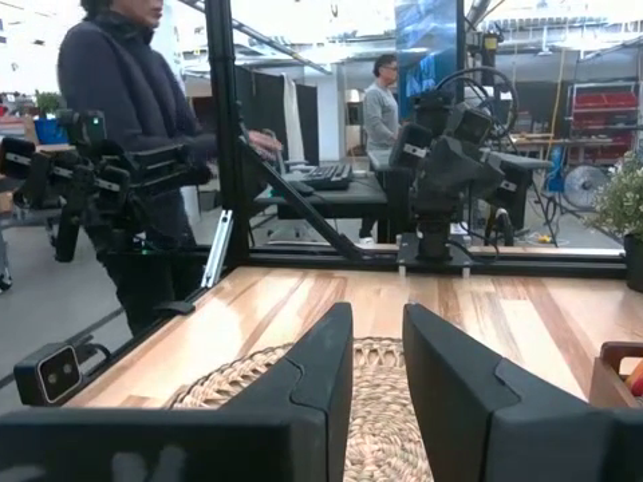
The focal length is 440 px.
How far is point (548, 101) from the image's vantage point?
4156 millimetres

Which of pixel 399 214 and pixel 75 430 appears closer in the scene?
pixel 75 430

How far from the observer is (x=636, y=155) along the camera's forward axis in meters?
0.594

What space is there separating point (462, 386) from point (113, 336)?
101.93 inches

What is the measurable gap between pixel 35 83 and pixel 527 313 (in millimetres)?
5273

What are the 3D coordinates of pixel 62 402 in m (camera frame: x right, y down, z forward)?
(-0.242, 0.151, 0.410)

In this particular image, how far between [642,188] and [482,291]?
25.1 centimetres

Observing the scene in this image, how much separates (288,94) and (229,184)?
11.561ft

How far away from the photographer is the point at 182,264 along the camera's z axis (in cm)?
83.5

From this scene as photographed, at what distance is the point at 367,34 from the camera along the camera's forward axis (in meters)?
4.429

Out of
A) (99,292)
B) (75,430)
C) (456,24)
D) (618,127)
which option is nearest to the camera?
(75,430)

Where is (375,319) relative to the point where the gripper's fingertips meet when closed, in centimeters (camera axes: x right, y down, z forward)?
(5.8, 8.5, 46.8)

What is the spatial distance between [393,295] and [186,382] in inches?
12.82

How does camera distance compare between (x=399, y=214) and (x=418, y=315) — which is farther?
(x=399, y=214)

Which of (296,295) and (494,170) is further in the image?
(296,295)

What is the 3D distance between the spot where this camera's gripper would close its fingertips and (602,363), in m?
0.354

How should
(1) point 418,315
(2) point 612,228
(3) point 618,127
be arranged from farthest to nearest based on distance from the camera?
(3) point 618,127 > (2) point 612,228 > (1) point 418,315

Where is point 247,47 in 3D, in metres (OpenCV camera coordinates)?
(-0.747, -1.954, 4.419)

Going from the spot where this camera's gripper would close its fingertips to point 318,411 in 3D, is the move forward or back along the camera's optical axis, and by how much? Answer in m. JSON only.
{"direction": "back", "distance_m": 0.051}

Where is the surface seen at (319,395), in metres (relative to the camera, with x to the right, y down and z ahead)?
(0.000, 0.022, 0.063)

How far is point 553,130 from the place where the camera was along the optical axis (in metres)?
4.148

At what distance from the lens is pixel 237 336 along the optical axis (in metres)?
0.541

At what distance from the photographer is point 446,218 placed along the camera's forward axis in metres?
0.724

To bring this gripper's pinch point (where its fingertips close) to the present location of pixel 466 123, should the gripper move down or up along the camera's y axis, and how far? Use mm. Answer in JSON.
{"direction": "up", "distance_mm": 174}

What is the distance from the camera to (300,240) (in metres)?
0.896

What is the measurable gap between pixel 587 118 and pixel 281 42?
313.4 centimetres

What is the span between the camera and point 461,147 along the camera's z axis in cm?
57.1
